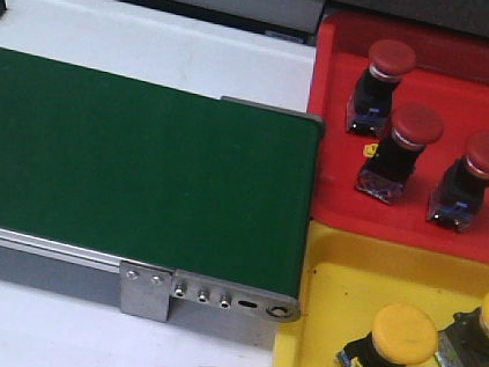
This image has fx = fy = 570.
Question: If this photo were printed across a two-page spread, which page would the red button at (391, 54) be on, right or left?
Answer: right

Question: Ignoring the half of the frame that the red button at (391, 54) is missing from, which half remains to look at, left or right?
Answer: right

